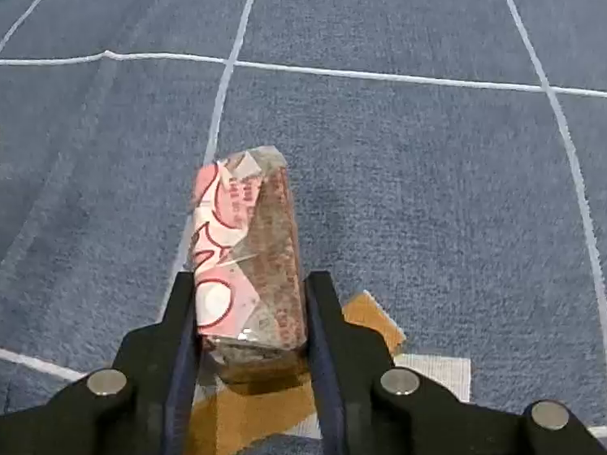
Camera distance of the pink bar @ (248, 252)? Roughly is fine. Answer: 11 cm
Next: overall length of the pink bar @ (248, 252). Roughly is fine. Answer: 5 cm
the pink bar @ (248, 252), width
Roughly is fine. Answer: 2 cm
